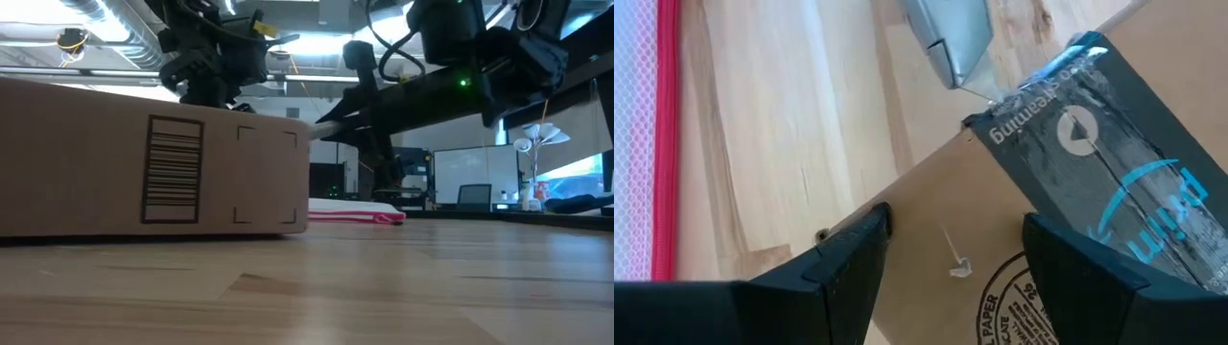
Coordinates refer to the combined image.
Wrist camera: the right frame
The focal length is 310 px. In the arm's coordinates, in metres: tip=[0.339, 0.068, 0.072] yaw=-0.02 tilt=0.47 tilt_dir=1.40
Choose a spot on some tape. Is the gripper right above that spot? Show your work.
Tape: pixel (1103, 182)
Going straight down, the gripper lands at: (951, 229)
Error right in the picture ≈ 0.054 m
Error up in the picture ≈ 0.016 m
Picture right, in the arm's axes = (cos(yaw), sin(yaw)) = (cos(-0.02), sin(-0.02)) = (1.000, -0.020)
Picture up, in the arm's axes = (-sin(yaw), cos(yaw)) = (0.020, 1.000)
Move = error right * picture right + error up * picture up = 0.054 * (1.000, -0.020) + 0.016 * (0.020, 1.000) = (0.054, 0.015) m
New position = tip + move = (0.339, 0.068) + (0.054, 0.015) = (0.393, 0.083) m
Length of the move = sqrt(0.054^2 + 0.015^2) = 0.056 m
Lined up (within 0.02 m)? 0.056 >= 0.02, so no
